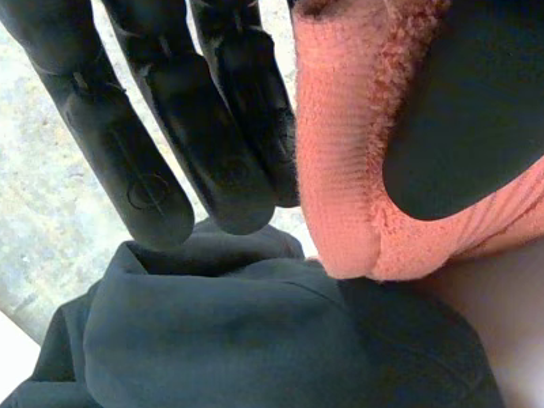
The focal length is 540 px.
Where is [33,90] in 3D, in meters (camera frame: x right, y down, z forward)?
(-0.247, -0.117, 0.575)

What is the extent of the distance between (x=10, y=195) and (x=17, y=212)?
0.066ft

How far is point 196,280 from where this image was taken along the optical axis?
217mm

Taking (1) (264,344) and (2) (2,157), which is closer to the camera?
(1) (264,344)

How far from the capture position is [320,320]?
0.196 m

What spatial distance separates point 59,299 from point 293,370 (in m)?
0.494

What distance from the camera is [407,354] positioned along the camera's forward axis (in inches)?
7.31

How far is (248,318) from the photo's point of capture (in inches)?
7.98

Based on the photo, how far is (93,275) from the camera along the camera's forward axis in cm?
61.6

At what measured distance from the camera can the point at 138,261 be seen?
0.249 m

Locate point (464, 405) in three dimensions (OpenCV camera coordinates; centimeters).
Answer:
(6.6, 6.9, 17.6)

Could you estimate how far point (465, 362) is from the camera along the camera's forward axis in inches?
7.15

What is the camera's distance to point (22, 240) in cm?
60.0

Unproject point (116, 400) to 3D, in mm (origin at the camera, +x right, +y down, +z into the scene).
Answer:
(-67, 84, 227)

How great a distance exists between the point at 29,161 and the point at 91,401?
37.3 cm

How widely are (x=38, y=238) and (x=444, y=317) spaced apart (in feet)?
1.710

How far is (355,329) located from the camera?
192 millimetres

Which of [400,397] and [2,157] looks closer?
[400,397]

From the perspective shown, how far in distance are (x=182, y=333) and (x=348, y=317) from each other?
67 millimetres
